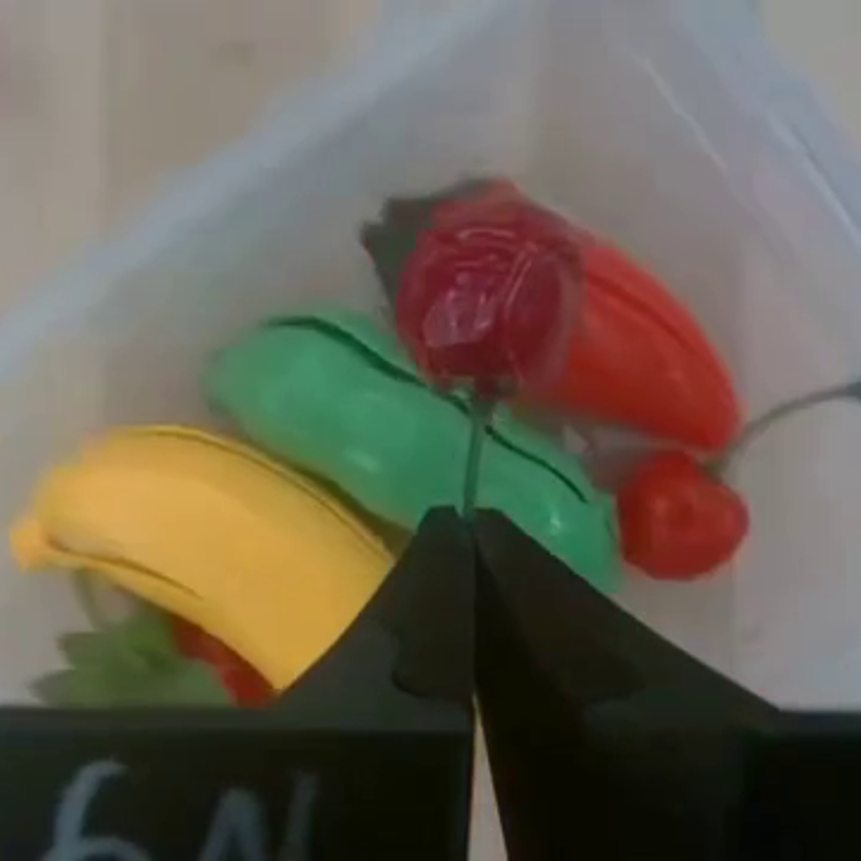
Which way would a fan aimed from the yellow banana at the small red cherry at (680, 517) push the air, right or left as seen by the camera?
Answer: Right
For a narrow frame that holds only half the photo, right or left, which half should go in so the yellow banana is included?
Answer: Left
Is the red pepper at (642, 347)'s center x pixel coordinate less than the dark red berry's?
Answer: No
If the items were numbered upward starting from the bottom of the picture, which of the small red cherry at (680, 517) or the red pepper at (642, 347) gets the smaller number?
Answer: The small red cherry
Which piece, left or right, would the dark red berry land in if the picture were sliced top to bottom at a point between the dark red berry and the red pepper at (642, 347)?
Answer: Left
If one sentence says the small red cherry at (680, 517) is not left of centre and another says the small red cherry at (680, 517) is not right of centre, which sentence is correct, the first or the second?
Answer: The first
